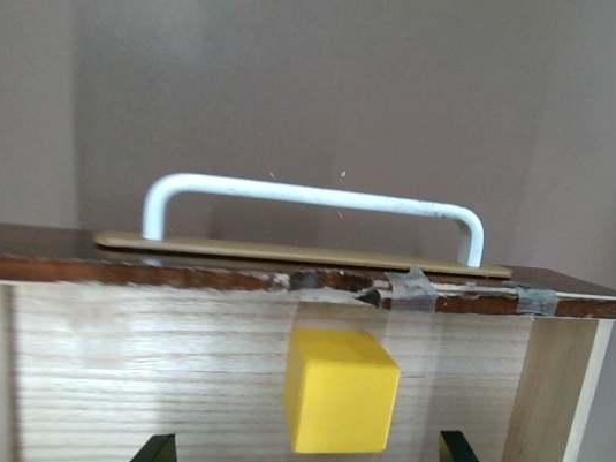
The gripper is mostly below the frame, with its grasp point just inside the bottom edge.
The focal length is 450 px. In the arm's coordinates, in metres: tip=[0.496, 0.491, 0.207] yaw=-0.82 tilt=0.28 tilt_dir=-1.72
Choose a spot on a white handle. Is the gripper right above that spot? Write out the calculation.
White handle: pixel (170, 184)
Where the gripper would land: (297, 377)
Error right in the picture ≈ -0.048 m
Error up in the picture ≈ 0.086 m
Picture right, in the arm's axes = (cos(yaw), sin(yaw)) = (cos(-0.82), sin(-0.82)) = (0.682, -0.731)
Picture up, in the arm's axes = (-sin(yaw), cos(yaw)) = (0.731, 0.682)
Move = error right × picture right + error up × picture up = -0.048 × (0.682, -0.731) + 0.086 × (0.731, 0.682) = (0.030, 0.094) m
Goal = tip + move = (0.496, 0.491) + (0.030, 0.094) = (0.526, 0.585) m
Length of the move = √(0.030² + 0.094²) = 0.099 m
Lined up (within 0.02 m)? 0.099 ≥ 0.02, so no
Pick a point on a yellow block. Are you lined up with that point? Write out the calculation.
Yellow block: pixel (342, 377)
Where the gripper would land: (297, 377)
Error right in the picture ≈ 0.020 m
Error up in the picture ≈ 0.002 m
Picture right, in the arm's axes = (cos(yaw), sin(yaw)) = (cos(-0.82), sin(-0.82)) = (0.682, -0.731)
Picture up, in the arm's axes = (-sin(yaw), cos(yaw)) = (0.731, 0.682)
Move = error right × picture right + error up × picture up = 0.020 × (0.682, -0.731) + 0.002 × (0.731, 0.682) = (0.015, -0.013) m
Goal = tip + move = (0.496, 0.491) + (0.015, -0.013) = (0.511, 0.478) m
Length of the move = √(0.015² + (-0.013)²) = 0.01985 m
Lined up (within 0.02 m)? 0.01985 < 0.02, so yes
